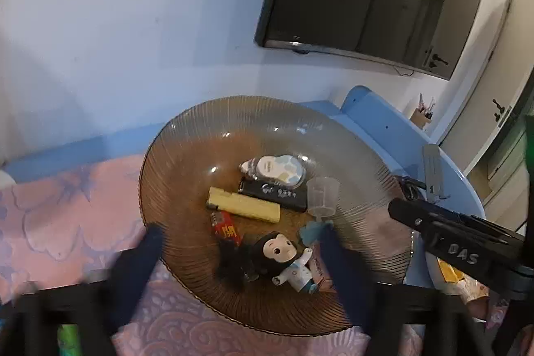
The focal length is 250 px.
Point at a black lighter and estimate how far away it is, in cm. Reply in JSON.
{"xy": [273, 194], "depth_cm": 27.9}
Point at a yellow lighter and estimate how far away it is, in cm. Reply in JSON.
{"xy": [243, 205], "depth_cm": 25.9}
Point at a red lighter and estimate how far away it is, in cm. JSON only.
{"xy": [227, 229], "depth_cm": 23.7}
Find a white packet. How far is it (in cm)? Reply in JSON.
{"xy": [276, 168], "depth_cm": 29.8}
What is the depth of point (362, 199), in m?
0.267
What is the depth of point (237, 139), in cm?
28.7
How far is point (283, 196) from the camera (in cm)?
28.1
